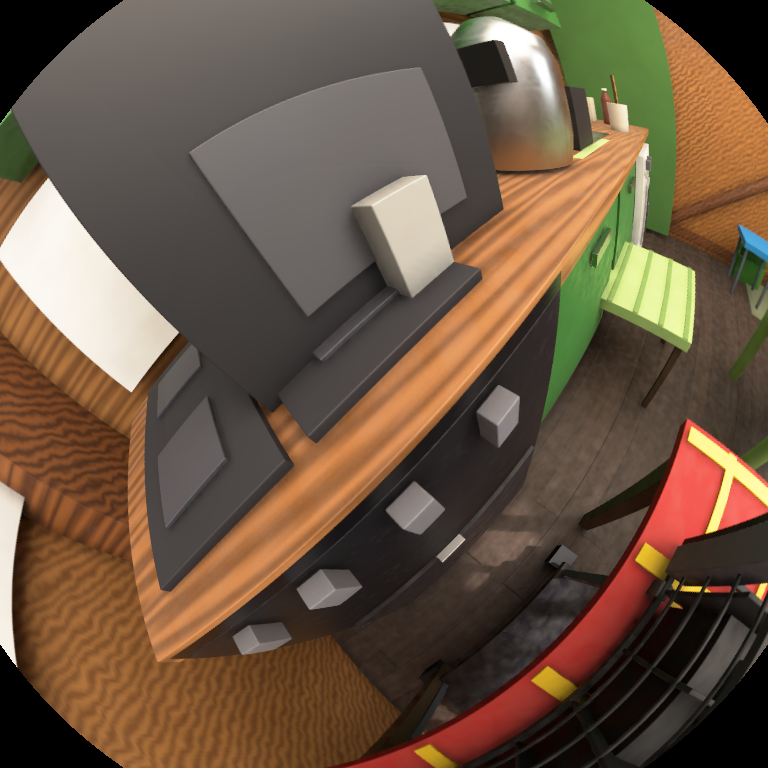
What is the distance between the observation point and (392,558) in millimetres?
365

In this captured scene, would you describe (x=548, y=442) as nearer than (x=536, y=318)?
No

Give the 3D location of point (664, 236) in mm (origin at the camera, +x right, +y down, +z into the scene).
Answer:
(2517, -1324, 1331)

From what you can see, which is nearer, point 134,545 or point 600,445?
point 134,545

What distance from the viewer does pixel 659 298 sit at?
65.8 centimetres

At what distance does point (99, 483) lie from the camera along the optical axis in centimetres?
42.0

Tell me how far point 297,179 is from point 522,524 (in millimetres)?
1200

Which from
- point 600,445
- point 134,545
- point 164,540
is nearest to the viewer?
point 164,540

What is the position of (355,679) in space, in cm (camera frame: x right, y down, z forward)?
(-11.4, 118.5, 66.5)

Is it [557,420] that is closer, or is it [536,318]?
[536,318]

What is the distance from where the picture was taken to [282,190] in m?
0.191

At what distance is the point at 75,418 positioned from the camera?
17.74 inches

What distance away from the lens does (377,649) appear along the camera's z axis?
788mm

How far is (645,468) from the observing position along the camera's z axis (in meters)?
0.777

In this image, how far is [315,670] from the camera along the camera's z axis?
0.607 meters

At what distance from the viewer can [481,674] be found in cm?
51.0

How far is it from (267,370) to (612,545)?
4.133ft

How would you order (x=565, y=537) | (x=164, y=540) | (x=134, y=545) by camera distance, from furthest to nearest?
(x=565, y=537) > (x=134, y=545) > (x=164, y=540)

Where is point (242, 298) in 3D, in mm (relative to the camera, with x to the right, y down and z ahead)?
(-128, -77, 223)

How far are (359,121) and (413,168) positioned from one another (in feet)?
0.285

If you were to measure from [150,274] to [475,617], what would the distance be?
126.5 centimetres

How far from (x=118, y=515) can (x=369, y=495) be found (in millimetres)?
721

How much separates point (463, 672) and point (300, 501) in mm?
955
